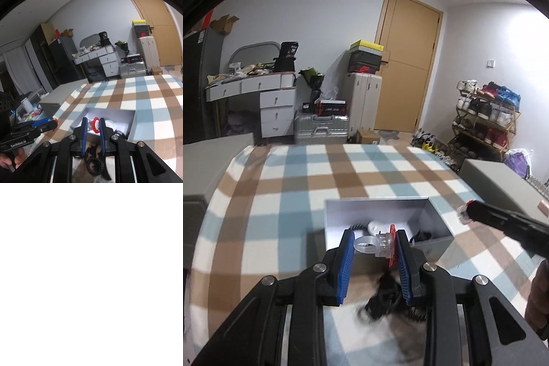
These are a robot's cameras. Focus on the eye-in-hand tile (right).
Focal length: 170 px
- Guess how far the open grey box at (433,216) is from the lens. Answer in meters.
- 0.278 meters
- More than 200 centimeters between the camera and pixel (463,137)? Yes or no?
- no
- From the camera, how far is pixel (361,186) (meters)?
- 0.408 meters
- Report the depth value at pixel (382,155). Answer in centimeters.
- 57.6 centimeters
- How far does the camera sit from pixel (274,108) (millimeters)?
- 1360 millimeters
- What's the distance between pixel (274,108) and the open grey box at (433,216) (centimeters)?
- 164.2 centimeters
